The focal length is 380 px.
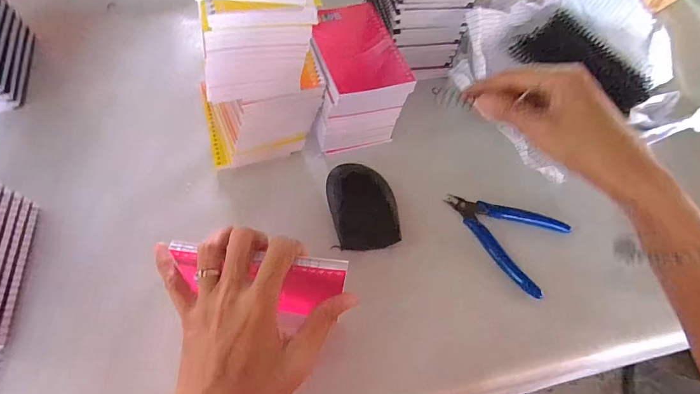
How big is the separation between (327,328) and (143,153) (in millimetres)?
291

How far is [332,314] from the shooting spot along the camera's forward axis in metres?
0.267

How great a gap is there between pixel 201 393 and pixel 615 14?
2.002 feet

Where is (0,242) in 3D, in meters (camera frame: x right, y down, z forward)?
(-0.283, 0.037, 0.301)

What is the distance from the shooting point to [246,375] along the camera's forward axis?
23.1 cm

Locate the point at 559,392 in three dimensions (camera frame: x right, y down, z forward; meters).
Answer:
(0.553, 0.516, 1.031)

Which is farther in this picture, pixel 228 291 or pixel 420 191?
pixel 420 191

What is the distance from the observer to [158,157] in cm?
40.7

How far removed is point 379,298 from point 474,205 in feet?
0.451

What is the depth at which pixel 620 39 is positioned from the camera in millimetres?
498

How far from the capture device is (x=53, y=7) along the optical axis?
0.461m

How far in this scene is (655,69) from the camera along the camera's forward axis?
1.576ft

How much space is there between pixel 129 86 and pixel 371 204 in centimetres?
35.5

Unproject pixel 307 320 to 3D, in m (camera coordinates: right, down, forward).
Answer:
(-0.030, 0.085, 0.262)

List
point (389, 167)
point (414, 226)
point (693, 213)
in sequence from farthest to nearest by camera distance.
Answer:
point (389, 167) → point (414, 226) → point (693, 213)

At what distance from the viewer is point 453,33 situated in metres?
0.437

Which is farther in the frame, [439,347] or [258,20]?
[439,347]

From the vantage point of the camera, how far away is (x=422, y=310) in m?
0.345

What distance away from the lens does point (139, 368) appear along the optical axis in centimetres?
31.0

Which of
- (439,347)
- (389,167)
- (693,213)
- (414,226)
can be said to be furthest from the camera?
(389,167)

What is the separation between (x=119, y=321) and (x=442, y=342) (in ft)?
0.897

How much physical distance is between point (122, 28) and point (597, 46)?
64.0cm
